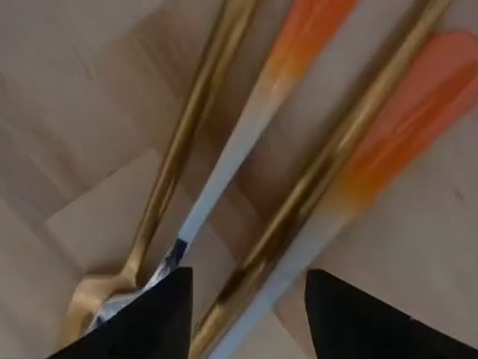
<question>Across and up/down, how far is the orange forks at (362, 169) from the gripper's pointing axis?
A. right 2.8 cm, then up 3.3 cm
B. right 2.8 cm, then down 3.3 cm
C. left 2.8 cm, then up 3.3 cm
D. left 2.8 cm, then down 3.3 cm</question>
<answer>A.</answer>
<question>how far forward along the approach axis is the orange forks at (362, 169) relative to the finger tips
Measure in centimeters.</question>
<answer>0.6 cm</answer>
